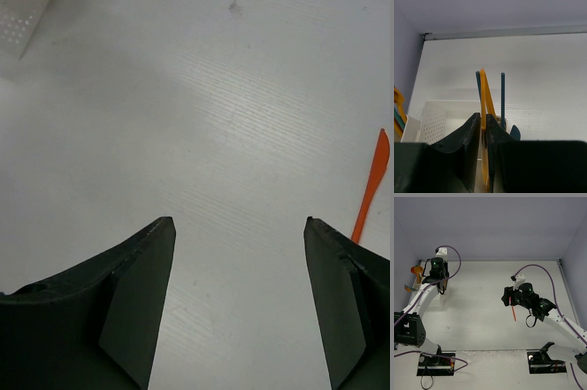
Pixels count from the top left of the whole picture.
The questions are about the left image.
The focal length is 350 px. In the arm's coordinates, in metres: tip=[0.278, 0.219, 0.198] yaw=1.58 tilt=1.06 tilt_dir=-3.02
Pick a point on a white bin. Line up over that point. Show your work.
White bin: at (2, 11)
Spot straight below the gripper: (283, 235)
Offset right in the image ≈ -0.300 m
Offset up in the image ≈ 0.250 m
Image right, in the arm's axes = (cos(yaw), sin(yaw)) = (cos(1.58), sin(1.58)) = (-0.009, 1.000)
Image up, in the arm's axes = (-sin(yaw), cos(yaw)) = (-1.000, -0.009)
Move = offset right × image right + offset up × image up = -0.300 × (-0.009, 1.000) + 0.250 × (-1.000, -0.009) = (-0.247, -0.302) m
New position = tip + move = (0.278, 0.219) + (-0.247, -0.302) = (0.031, -0.083) m
Distance to move = √((-0.247)² + (-0.302)²) = 0.390 m
Lined up before moving (within 0.02 m)? 0.390 ≥ 0.02, so no
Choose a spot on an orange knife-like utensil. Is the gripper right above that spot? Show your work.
Orange knife-like utensil: at (373, 187)
Spot straight below the gripper: (283, 235)
Offset right in the image ≈ 0.085 m
Offset up in the image ≈ 0.043 m
Image right, in the arm's axes = (cos(yaw), sin(yaw)) = (cos(1.58), sin(1.58)) = (-0.009, 1.000)
Image up, in the arm's axes = (-sin(yaw), cos(yaw)) = (-1.000, -0.009)
Move = offset right × image right + offset up × image up = 0.085 × (-0.009, 1.000) + 0.043 × (-1.000, -0.009) = (-0.044, 0.085) m
New position = tip + move = (0.278, 0.219) + (-0.044, 0.085) = (0.234, 0.304) m
Distance to move = √((-0.044)² + 0.085²) = 0.096 m
Lined up (within 0.02 m)? 0.096 ≥ 0.02, so no
